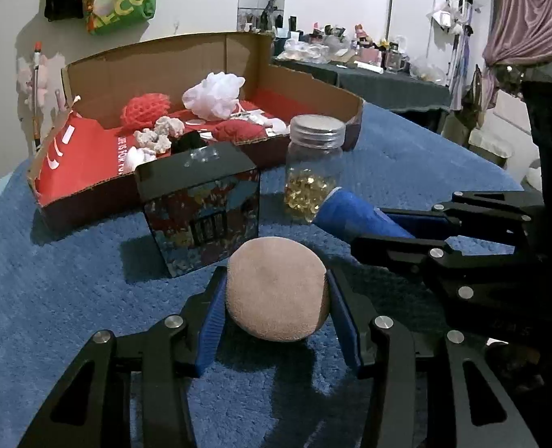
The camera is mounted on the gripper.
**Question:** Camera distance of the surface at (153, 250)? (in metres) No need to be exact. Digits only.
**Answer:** 0.17

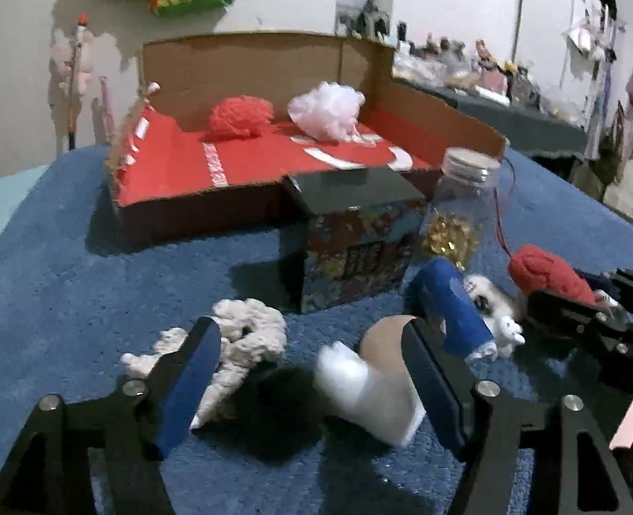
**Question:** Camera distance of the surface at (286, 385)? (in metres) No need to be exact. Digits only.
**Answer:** 0.14

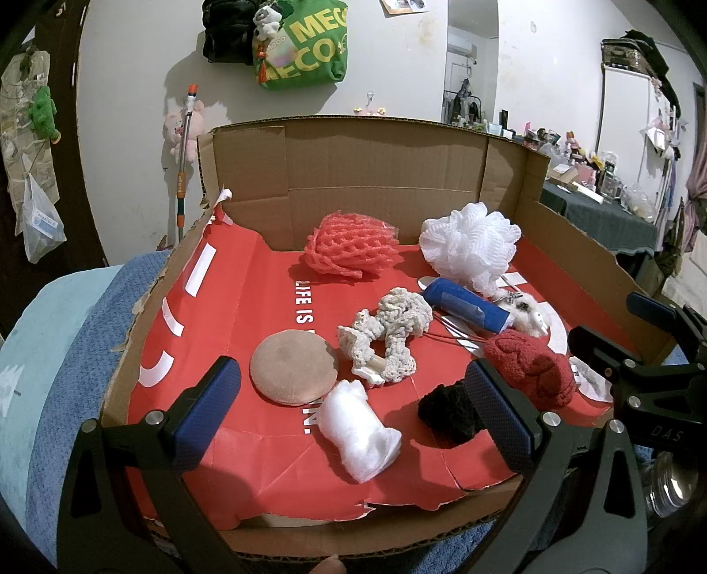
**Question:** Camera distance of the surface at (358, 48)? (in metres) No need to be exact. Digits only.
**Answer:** 0.78

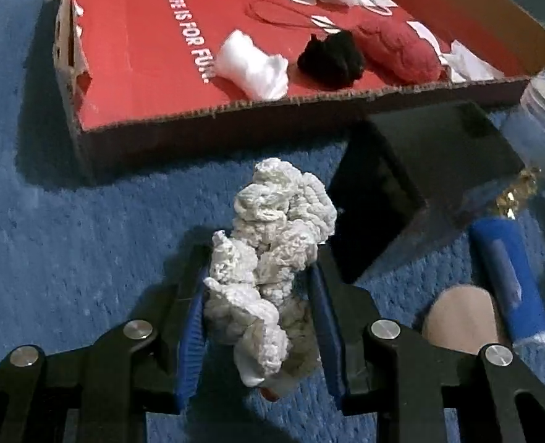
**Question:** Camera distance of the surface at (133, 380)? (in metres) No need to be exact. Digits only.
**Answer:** 0.07

